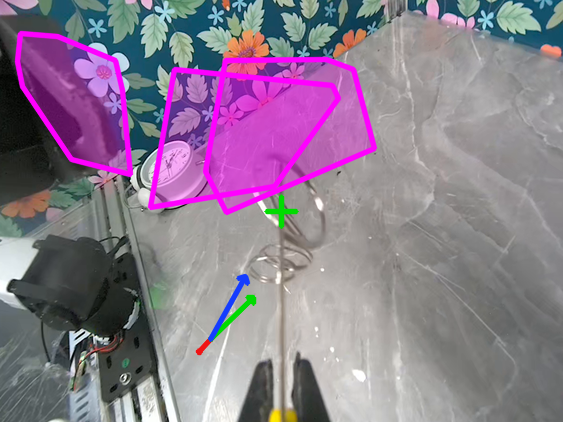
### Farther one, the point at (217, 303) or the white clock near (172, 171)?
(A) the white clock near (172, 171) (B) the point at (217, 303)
A

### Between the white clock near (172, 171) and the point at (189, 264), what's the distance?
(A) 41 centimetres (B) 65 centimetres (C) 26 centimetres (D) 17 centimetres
D

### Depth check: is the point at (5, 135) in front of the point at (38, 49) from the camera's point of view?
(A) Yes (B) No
B

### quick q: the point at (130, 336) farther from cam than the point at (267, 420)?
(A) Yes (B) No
A

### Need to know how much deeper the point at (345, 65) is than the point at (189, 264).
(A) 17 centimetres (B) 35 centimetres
A

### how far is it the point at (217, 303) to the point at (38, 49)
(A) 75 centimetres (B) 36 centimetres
B

